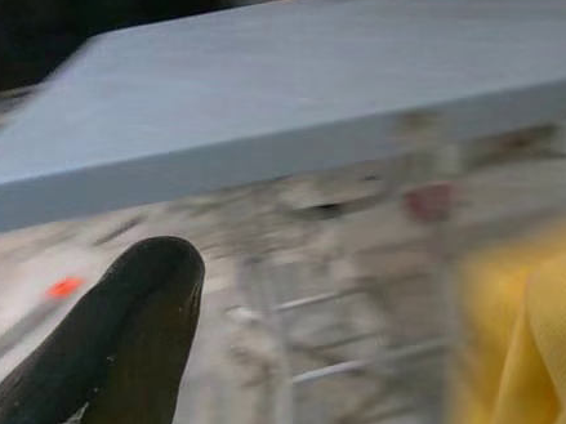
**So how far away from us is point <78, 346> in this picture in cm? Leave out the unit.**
6.6

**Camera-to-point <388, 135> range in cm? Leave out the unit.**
44.4

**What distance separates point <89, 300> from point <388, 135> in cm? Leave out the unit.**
39.3

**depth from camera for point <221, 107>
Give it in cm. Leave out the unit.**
51.3

